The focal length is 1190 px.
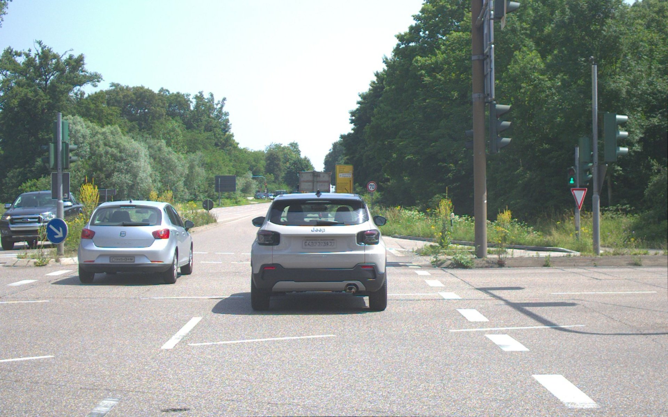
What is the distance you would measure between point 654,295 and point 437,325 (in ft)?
18.5

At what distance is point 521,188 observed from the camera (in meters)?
54.4

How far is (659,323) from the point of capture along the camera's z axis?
1397cm

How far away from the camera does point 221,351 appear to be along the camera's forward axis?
1155 centimetres

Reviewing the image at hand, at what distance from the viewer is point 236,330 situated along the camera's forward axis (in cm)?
1334

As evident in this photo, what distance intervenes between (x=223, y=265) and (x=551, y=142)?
30.3 m

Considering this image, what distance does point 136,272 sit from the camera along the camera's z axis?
19574 mm

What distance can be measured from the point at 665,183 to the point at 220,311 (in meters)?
33.8

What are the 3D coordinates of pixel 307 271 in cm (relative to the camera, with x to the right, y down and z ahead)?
(-30, 82, 1451)

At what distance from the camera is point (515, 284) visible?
2084 cm

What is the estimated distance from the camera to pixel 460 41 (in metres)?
59.7

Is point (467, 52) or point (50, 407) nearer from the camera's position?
point (50, 407)

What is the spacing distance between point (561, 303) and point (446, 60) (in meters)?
51.9

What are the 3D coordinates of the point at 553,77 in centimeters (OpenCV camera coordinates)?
(973, -552, 5222)

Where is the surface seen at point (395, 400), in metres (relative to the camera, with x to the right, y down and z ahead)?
(0.47, 1.43, 8.71)

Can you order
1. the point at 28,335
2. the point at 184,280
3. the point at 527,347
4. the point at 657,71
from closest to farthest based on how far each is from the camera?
the point at 527,347 < the point at 28,335 < the point at 184,280 < the point at 657,71

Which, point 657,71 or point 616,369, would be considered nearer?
point 616,369

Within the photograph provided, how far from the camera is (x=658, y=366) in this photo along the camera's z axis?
1041 cm

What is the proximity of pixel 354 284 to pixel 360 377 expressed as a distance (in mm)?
4589

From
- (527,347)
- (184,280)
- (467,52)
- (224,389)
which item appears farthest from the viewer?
(467,52)

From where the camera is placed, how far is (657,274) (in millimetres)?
22988

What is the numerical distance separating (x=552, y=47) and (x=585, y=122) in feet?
36.3

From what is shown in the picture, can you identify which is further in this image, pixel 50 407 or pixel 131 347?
pixel 131 347
